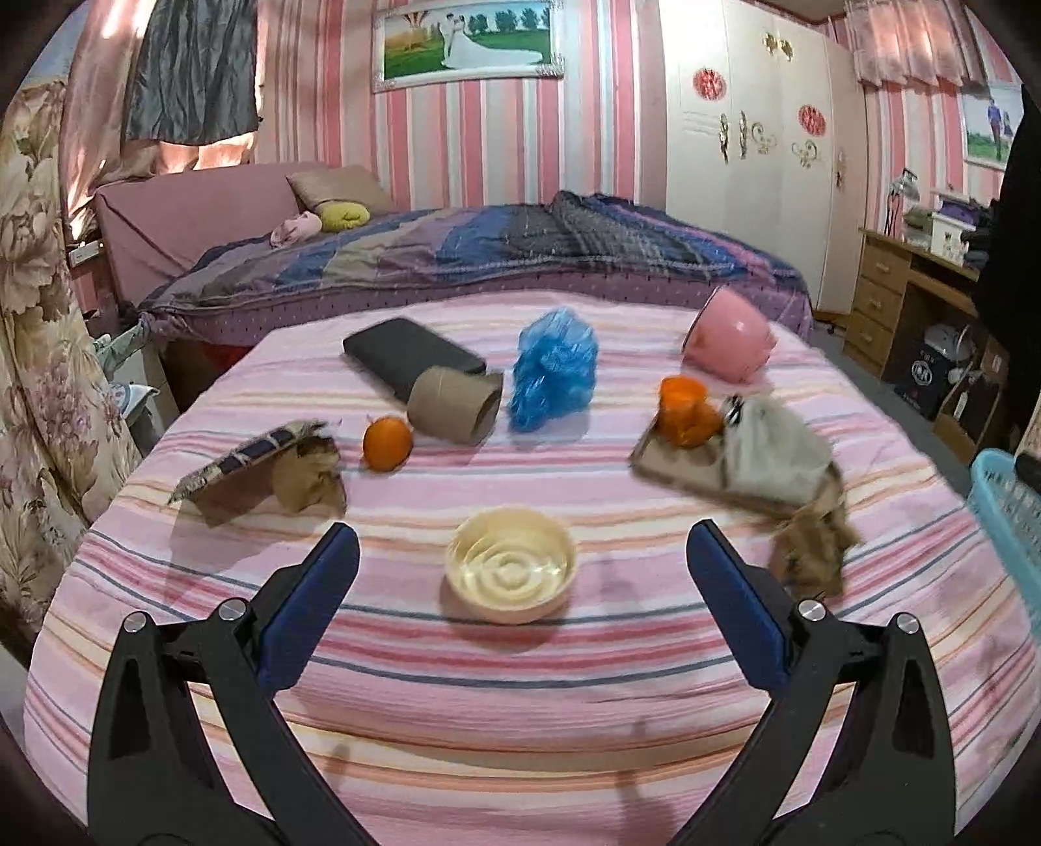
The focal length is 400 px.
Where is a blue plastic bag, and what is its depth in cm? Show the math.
Pixel: (553, 371)
Opposite edges: (547, 423), (563, 308)
Apparent span = √((563 − 547)² + (423 − 308)²) = 116 px
True span ≈ 8.7 cm
Distance from the camera = focal length × true span / apparent span = 400 × 8.7 / 116 = 30.0 cm
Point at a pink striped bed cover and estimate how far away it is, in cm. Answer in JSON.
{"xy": [520, 663], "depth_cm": 14.2}
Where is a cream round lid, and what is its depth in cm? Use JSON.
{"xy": [511, 566], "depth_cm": 18.4}
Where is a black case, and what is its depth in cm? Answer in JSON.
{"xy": [410, 354], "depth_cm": 35.5}
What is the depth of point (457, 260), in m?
0.885
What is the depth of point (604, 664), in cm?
14.0
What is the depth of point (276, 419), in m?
0.294
